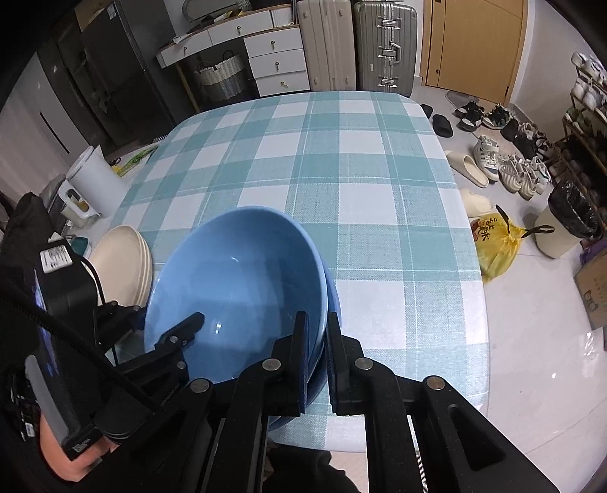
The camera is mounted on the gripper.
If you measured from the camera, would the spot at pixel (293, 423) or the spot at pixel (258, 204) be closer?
the spot at pixel (293, 423)

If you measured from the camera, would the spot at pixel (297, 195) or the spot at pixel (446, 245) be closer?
the spot at pixel (446, 245)

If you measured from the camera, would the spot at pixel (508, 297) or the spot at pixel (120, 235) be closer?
the spot at pixel (120, 235)

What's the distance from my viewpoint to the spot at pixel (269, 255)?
~19.6 centimeters

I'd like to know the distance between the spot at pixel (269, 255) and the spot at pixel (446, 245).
~21.6 centimeters

